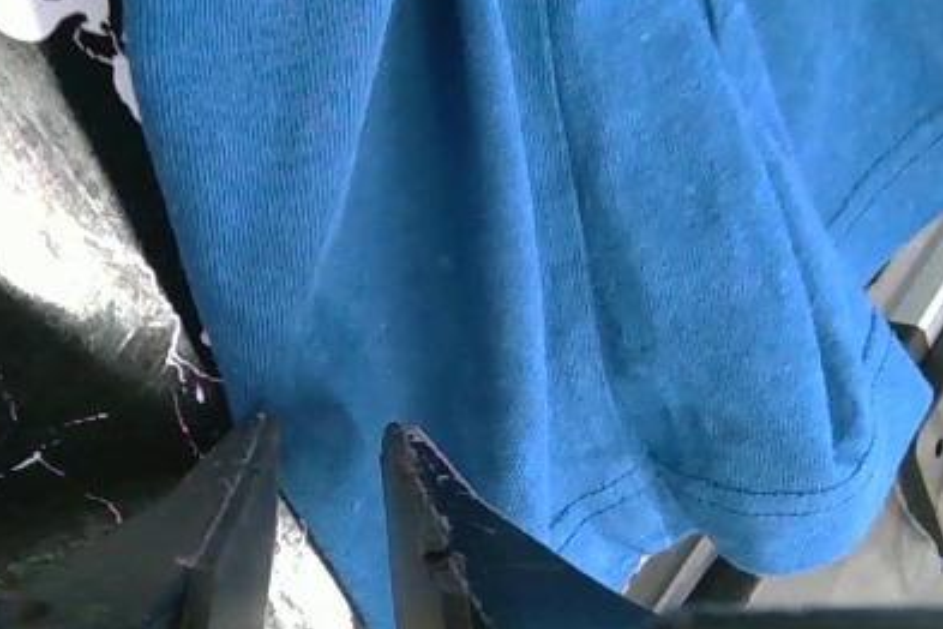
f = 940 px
Prompt: aim check on the blue cloth located at (560, 66), tolerance 3 centimetres
(Y/N)
Response: N

Prompt: How deep is the blue cloth located at (560, 66) relative to the fingertips, in the gripper's pointing direction in cm? Roughly is fine.
Response: about 5 centimetres

